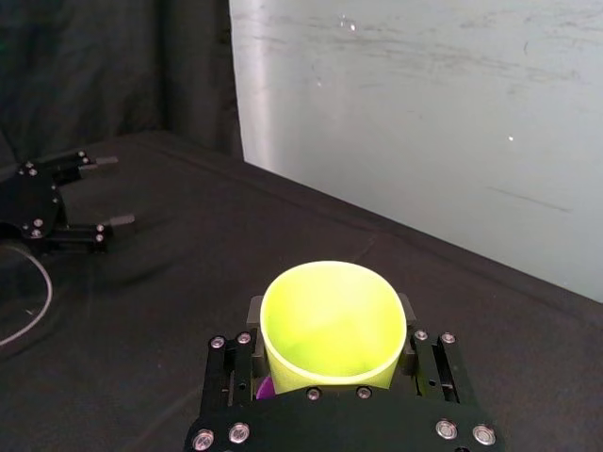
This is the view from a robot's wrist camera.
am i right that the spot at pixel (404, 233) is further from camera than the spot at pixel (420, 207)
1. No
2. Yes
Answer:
1
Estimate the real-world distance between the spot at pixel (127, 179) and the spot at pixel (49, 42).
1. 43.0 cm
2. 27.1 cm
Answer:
2
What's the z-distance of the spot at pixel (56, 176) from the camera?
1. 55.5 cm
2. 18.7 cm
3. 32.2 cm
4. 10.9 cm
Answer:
3
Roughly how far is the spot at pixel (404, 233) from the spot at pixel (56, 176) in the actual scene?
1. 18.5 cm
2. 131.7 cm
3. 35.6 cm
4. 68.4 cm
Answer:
3
